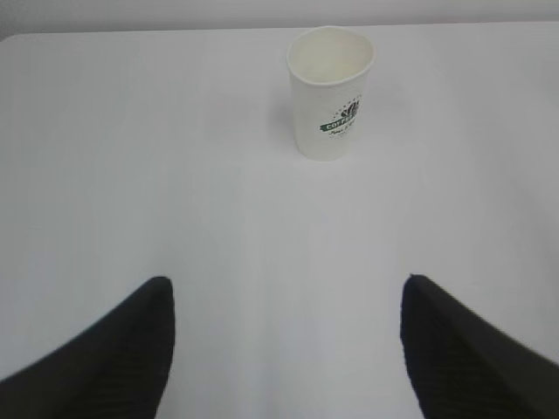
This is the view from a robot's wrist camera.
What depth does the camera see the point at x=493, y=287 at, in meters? About 0.37 m.
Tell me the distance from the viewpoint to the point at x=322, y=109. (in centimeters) About 40 cm.
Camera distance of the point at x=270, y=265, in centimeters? About 39 cm.
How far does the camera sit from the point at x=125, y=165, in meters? About 0.47 m.
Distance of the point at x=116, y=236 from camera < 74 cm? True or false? True.
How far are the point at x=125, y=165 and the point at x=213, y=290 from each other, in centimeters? About 18 cm.
